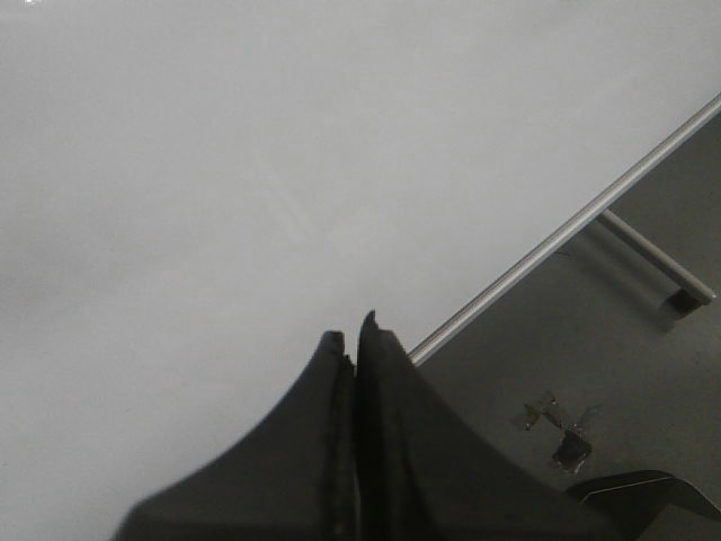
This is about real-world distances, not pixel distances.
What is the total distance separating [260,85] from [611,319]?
0.994 metres

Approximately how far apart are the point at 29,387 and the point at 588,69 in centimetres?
43.9

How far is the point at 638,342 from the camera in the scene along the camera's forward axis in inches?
42.55

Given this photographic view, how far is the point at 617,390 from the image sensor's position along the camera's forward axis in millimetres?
1038

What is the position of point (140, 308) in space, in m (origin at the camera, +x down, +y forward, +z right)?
(0.035, 0.319, -0.126)

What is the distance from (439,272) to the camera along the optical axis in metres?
0.429

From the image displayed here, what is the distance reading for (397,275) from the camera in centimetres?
40.8

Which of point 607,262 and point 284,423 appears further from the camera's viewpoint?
point 607,262

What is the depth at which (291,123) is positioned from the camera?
1.077 feet

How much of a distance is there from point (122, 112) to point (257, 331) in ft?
0.513

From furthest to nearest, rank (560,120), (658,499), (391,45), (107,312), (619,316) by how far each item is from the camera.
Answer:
(619,316)
(658,499)
(560,120)
(391,45)
(107,312)

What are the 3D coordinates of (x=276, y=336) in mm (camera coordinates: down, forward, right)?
(59, 371, -56)

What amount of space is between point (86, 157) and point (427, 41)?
0.699 feet

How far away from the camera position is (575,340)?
1.091 m

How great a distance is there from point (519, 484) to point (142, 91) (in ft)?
0.900

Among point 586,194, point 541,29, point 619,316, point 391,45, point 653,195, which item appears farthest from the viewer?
point 653,195

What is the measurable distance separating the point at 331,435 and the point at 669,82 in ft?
1.755

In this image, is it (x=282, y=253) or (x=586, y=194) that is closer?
(x=282, y=253)

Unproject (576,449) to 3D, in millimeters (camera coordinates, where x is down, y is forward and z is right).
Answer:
(357, 993, 381)

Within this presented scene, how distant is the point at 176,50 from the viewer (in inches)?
11.19

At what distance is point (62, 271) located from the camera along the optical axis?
292 millimetres

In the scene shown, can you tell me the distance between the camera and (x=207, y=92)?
299 millimetres

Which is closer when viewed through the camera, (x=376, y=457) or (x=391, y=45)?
(x=376, y=457)
